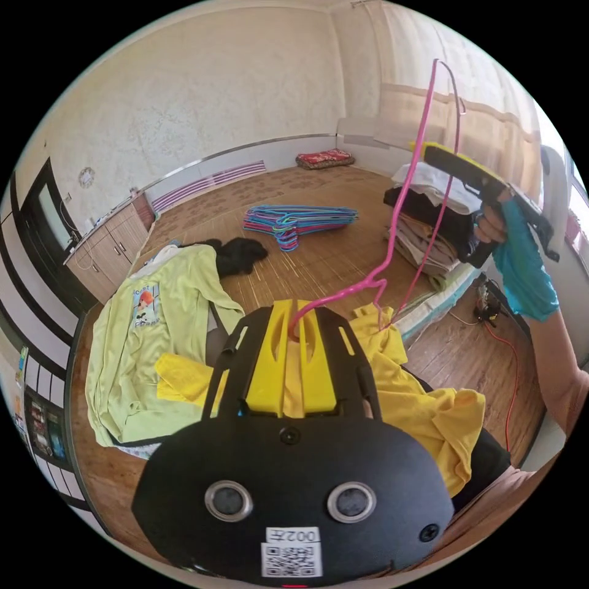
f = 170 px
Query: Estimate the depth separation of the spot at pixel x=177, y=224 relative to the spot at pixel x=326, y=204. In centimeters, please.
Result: The gap is 19.0 centimeters.
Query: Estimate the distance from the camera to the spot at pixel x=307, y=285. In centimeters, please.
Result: Maybe 52.5 centimeters.
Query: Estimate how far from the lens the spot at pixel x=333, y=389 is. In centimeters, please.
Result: Its depth is about 6.5 centimeters.
